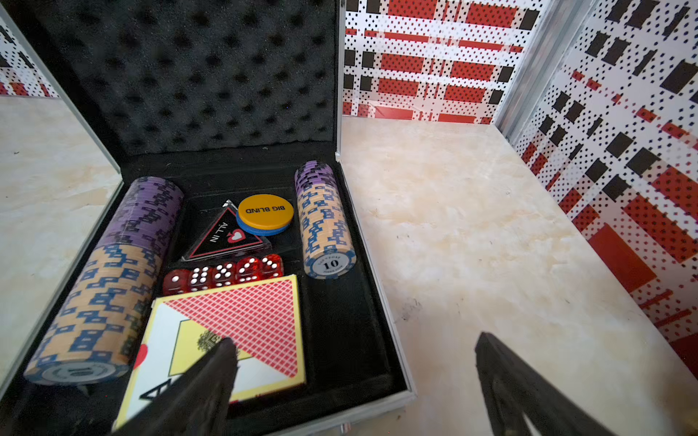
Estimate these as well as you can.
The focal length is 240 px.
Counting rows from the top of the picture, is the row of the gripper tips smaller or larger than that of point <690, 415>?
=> smaller
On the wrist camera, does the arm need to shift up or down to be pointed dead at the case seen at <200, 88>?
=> up
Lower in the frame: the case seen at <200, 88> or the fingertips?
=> the fingertips
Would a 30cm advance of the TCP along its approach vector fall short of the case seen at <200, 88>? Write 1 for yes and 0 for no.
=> 0
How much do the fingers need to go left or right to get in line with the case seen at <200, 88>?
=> 12.5cm left
